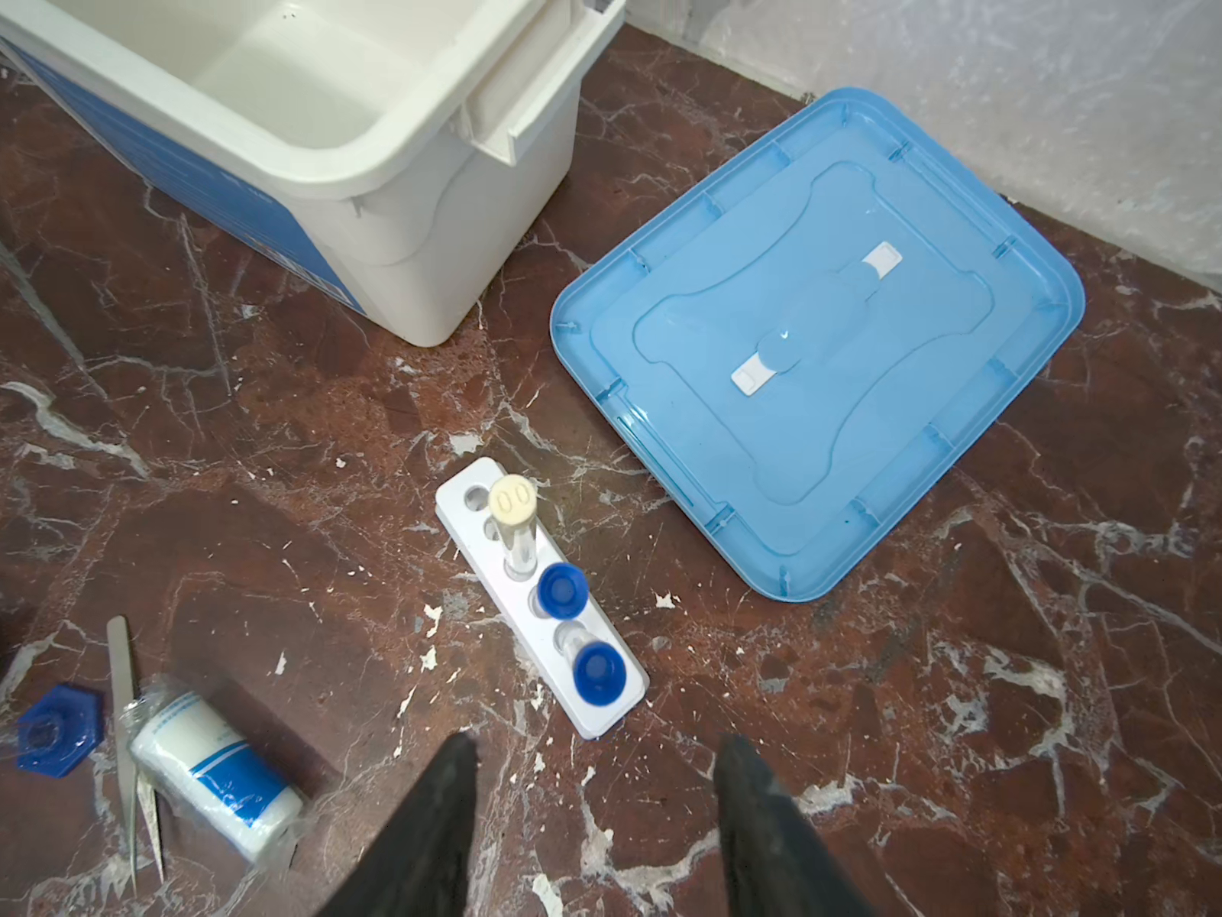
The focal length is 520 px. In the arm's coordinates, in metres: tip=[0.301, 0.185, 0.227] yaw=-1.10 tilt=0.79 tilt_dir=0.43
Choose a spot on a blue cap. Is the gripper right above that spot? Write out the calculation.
Blue cap: at (600, 673)
Spot straight below the gripper: (570, 681)
Gap right in the picture ≈ 0.007 m
Gap up in the picture ≈ 0.011 m
Picture right, in the arm's axes = (cos(yaw), sin(yaw)) = (cos(-1.10), sin(-1.10)) = (0.454, -0.891)
Picture up, in the arm's axes = (-sin(yaw), cos(yaw)) = (0.891, 0.454)
Move = gap right × picture right + gap up × picture up = 0.007 × (0.454, -0.891) + 0.011 × (0.891, 0.454) = (0.013, -0.001) m
New position = tip + move = (0.301, 0.185) + (0.013, -0.001) = (0.314, 0.184) m
Length of the move = √(0.013² + (-0.001)²) = 0.013 m
Lined up (within 0.02 m)? 0.013 < 0.02, so yes
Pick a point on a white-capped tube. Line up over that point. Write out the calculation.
White-capped tube: at (513, 491)
Spot straight below the gripper: (570, 681)
Gap right in the picture ≈ -0.019 m
Gap up in the picture ≈ 0.061 m
Picture right, in the arm's axes = (cos(yaw), sin(yaw)) = (cos(-1.10), sin(-1.10)) = (0.454, -0.891)
Picture up, in the arm's axes = (-sin(yaw), cos(yaw)) = (0.891, 0.454)
Move = gap right × picture right + gap up × picture up = -0.019 × (0.454, -0.891) + 0.061 × (0.891, 0.454) = (0.046, 0.045) m
New position = tip + move = (0.301, 0.185) + (0.046, 0.045) = (0.347, 0.230) m
Length of the move = √(0.046² + 0.045²) = 0.064 m
Lined up before the move (within 0.02 m)? 0.064 ≥ 0.02, so no
